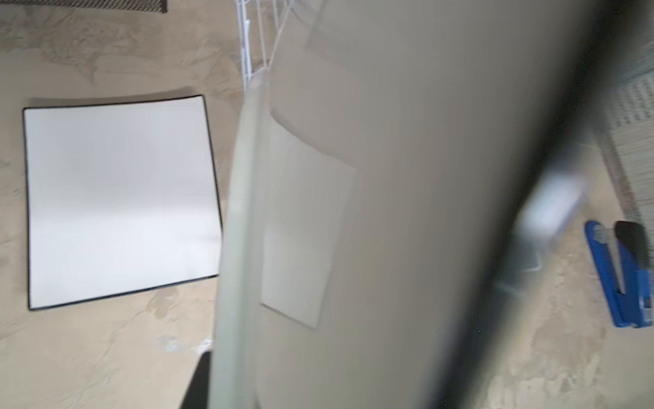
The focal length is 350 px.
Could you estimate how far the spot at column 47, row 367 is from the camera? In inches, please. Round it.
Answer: 13 in
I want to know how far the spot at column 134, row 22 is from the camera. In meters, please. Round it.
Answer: 0.42 m
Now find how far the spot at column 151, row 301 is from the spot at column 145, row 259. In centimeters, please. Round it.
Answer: 5 cm
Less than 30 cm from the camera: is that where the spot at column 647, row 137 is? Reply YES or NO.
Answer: NO
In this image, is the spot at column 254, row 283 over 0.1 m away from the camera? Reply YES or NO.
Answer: NO
